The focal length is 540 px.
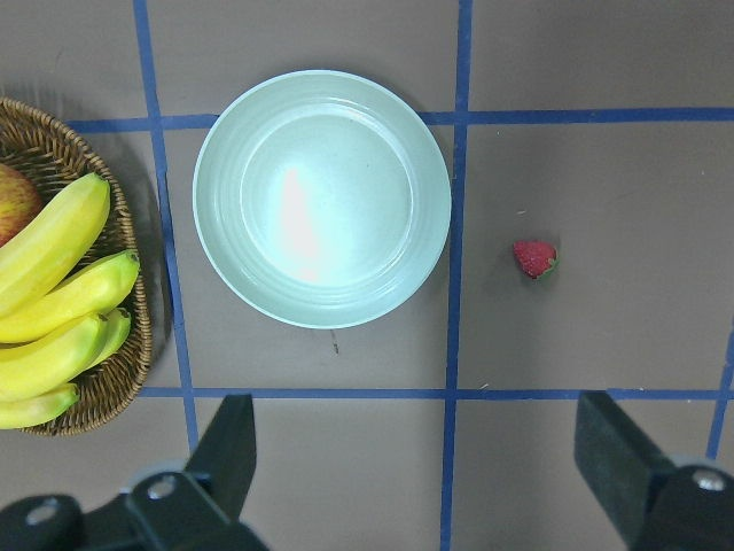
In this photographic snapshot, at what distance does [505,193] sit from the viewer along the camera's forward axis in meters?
0.428

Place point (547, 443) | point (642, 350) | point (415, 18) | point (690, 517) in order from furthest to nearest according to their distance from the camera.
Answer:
point (547, 443)
point (642, 350)
point (415, 18)
point (690, 517)

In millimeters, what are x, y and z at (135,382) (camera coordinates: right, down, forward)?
(-202, 91, 450)

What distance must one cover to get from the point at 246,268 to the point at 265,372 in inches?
4.11

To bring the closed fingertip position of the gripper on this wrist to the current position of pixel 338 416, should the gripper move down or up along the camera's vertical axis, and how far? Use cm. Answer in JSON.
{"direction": "down", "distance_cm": 9.2}

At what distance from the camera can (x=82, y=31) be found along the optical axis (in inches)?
15.92

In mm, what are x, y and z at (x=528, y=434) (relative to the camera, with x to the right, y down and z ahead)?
(139, 147, 491)

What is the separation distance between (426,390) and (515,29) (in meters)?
0.303

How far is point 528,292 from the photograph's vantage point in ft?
1.481

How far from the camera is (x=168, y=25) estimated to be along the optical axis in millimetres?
401

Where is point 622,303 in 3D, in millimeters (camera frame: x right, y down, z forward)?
(207, 25, 452)

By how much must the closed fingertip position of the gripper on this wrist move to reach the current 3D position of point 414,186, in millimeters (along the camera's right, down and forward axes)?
(19, -107, 260)

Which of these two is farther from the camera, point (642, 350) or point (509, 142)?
point (642, 350)

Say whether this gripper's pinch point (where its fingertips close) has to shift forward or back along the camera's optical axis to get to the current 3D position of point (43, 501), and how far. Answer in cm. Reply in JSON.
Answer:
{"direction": "back", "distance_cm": 6.6}

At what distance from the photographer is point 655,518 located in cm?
8.4

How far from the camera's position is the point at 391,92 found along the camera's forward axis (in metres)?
0.386

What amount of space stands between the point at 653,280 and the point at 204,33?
406 mm

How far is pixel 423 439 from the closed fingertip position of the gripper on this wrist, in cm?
35.7

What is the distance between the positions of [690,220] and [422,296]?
22.3 cm

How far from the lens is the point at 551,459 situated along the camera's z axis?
19.60 inches

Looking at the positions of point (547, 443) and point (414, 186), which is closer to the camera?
point (414, 186)

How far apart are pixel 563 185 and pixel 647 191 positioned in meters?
0.066

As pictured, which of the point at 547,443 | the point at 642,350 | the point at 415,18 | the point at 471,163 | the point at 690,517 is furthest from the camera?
the point at 547,443

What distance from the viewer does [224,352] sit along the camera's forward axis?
0.477 meters

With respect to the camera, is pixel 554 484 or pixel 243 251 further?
pixel 554 484

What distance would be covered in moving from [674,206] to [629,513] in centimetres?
37.9

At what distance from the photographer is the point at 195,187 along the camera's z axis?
40.8cm
